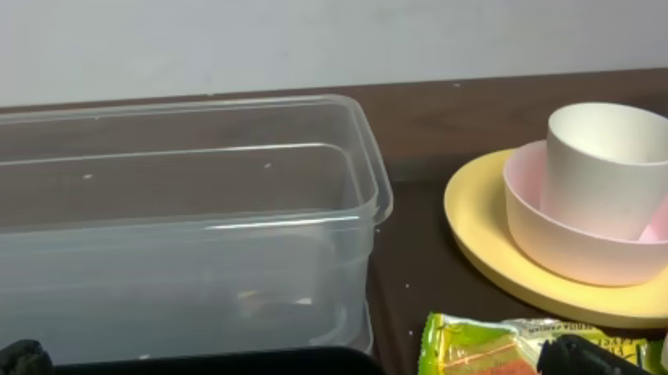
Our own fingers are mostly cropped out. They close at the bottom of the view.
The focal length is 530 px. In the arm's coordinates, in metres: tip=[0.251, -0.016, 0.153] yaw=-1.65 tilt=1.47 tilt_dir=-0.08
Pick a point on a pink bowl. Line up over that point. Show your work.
Pink bowl: pixel (592, 259)
Where the gripper would land: below the picture
Offset right in the picture ≈ 0.171 m
Offset up in the picture ≈ 0.170 m
Picture right, in the arm's axes = (cos(yaw), sin(yaw)) = (cos(-1.65), sin(-1.65)) = (-0.079, -0.997)
Picture up, in the arm's axes = (-sin(yaw), cos(yaw)) = (0.997, -0.079)
Move = offset right · picture right + offset up · picture up = 0.171 · (-0.079, -0.997) + 0.170 · (0.997, -0.079) = (0.156, -0.184) m
Goal = tip + move = (0.251, -0.016) + (0.156, -0.184) = (0.407, -0.200) m
Length of the move = √(0.156² + (-0.184)²) = 0.241 m
Lined up already (within 0.02 m)? 0.241 ≥ 0.02, so no
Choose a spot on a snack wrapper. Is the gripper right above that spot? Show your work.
Snack wrapper: pixel (477, 356)
Where the gripper would land: below the picture
Offset right in the picture ≈ 0.094 m
Offset up in the picture ≈ 0.121 m
Picture right, in the arm's axes = (cos(yaw), sin(yaw)) = (cos(-1.65), sin(-1.65)) = (-0.079, -0.997)
Picture up, in the arm's axes = (-sin(yaw), cos(yaw)) = (0.997, -0.079)
Move = offset right · picture right + offset up · picture up = 0.094 · (-0.079, -0.997) + 0.121 · (0.997, -0.079) = (0.113, -0.103) m
Goal = tip + move = (0.251, -0.016) + (0.113, -0.103) = (0.364, -0.119) m
Length of the move = √(0.113² + (-0.103)²) = 0.153 m
Lined up (within 0.02 m)? 0.153 ≥ 0.02, so no
